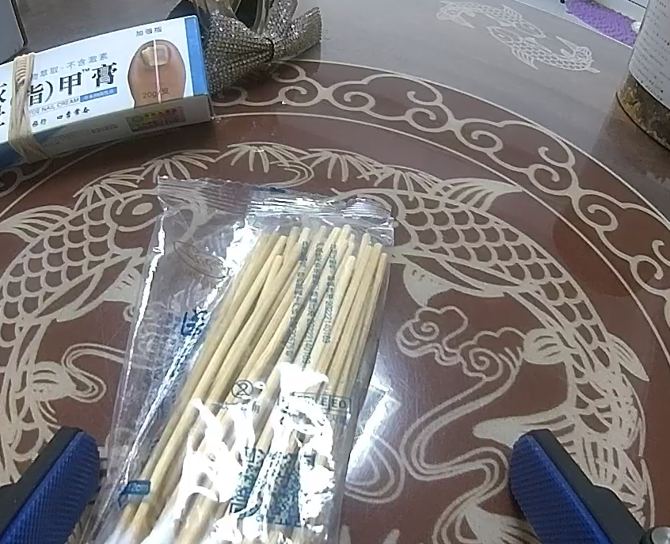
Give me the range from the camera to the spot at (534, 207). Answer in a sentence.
The distance from the camera to the spot at (534, 207) is 17.6 centimeters.
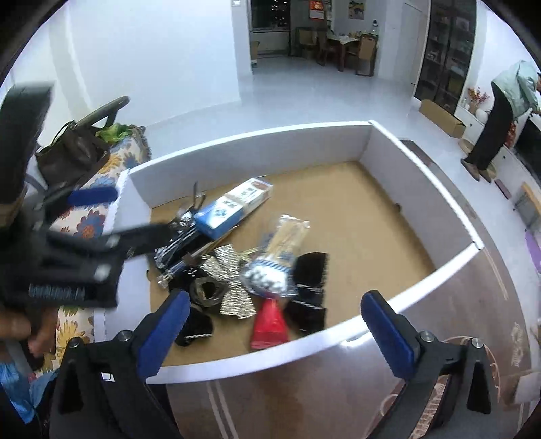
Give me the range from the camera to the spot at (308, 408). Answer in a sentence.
The distance from the camera to the spot at (308, 408) is 19.5 centimeters.
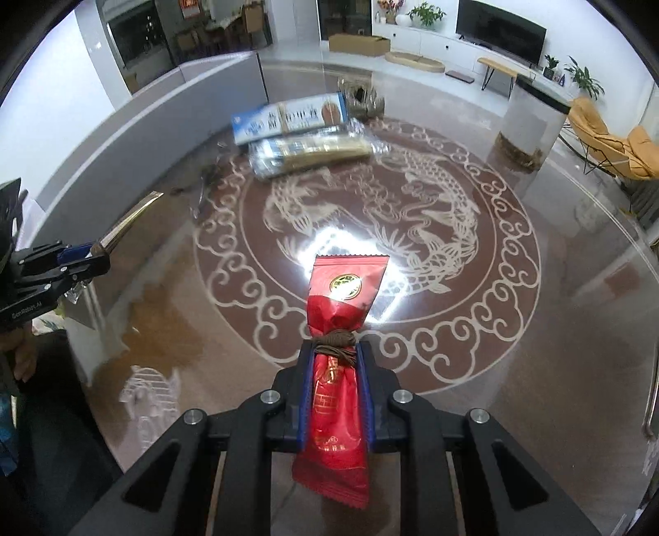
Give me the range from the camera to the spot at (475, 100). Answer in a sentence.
The distance from the camera to the spot at (475, 100) is 150.7 centimeters.
